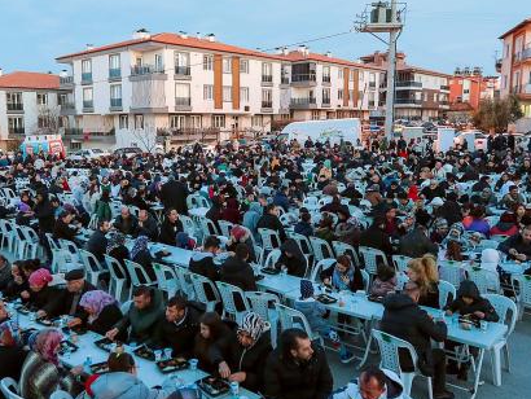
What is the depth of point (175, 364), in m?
4.566
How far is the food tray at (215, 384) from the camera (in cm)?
416.0
